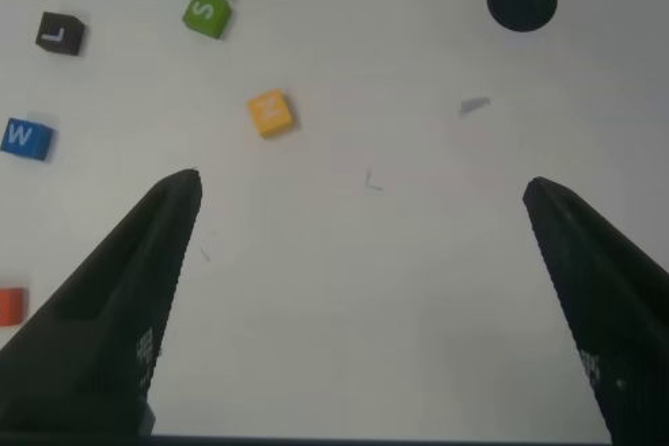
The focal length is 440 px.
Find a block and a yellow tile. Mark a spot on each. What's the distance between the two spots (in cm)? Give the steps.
Block: at (209, 11), depth ~ 36.2 cm
Yellow tile: at (269, 109), depth ~ 35.2 cm
Offset in the image plane ~ 9.8 cm
Depth offset = 36.2 - 35.2 = 1.0 cm
Distance = sqrt(offset in the image plane**2 + depth offset**2) = sqrt(9.8**2 + 1.0**2) = 9.9 cm
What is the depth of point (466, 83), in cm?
36.5
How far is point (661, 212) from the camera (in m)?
0.35
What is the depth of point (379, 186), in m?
0.36
